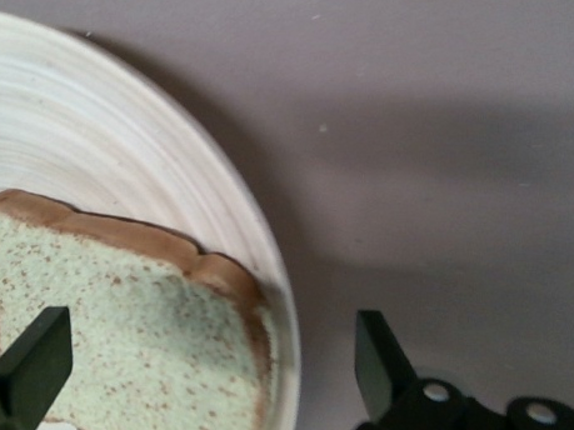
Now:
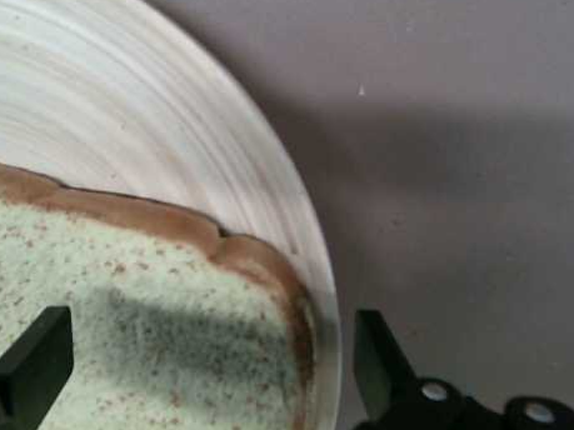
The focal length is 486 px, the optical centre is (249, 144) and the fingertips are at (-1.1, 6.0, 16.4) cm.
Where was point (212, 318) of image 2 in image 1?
[188, 322]
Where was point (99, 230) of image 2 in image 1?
[100, 249]
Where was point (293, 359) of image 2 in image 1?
[251, 357]
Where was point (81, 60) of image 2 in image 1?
[84, 112]
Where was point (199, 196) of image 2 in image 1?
[182, 220]
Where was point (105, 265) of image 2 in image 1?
[105, 277]
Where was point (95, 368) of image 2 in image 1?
[101, 360]
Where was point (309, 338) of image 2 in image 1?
[266, 340]
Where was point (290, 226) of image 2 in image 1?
[251, 248]
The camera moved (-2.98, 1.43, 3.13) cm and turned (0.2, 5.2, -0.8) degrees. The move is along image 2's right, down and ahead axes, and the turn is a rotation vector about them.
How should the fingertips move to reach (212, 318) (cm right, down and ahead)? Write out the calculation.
In image 1: (188, 322)
Lens distortion: small
With the camera's turn undone = (188, 322) rotated by (-0.2, -5.2, 0.8) degrees = (140, 326)
Parallax in x = 140 - 212 = -72 px
Pixels from centre = 140 - 249 = -109 px
Depth = (focal length × move right - pixels from centre × move ahead) / parallax = (486 × (-2.98) - (-109) × 3.13) / (-72) = (-1448.28 - (-341.17)) / (-72) = -1107.11 / (-72) = 15.4 cm
Right of the camera = (x - centre x) × depth / focal length = (212 - 249) × 15.4 / 486 = -1.2 cm
Down from the camera = (y - centre y) × depth / focal length = (318 - 144) × 15.4 / 486 = 5.5 cm
Offset = (right, down, depth) - fingertips = (-1.2, 5.5, 15.4) - (-1.1, 6.0, 16.4) = (-0.1, -0.5, -1.0) cm
Is that point where the fingertips would close? yes
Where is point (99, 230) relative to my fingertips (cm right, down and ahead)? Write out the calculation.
In image 1: (100, 249)
Lens distortion: small
With the camera's turn undone = (100, 249) rotated by (-0.2, -5.2, 0.8) degrees = (49, 252)
Parallax in x = 49 - 99 = -50 px
Pixels from centre = 49 - 249 = -200 px
Depth = (focal length × move right - pixels from centre × move ahead) / parallax = (486 × (-2.98) - (-200) × 3.13) / (-50) = (-1448.28 - (-626)) / (-50) = -822.28 / (-50) = 16.4 cm
Right of the camera = (x - centre x) × depth / focal length = (99 - 249) × 16.4 / 486 = -5.1 cm
Down from the camera = (y - centre y) × depth / focal length = (230 - 144) × 16.4 / 486 = 2.9 cm
Offset = (right, down, depth) - fingertips = (-5.1, 2.9, 16.4) - (-1.1, 6.0, 16.4) = (-4.0, -3.1, 0.0) cm
Is that point where the fingertips would close? no
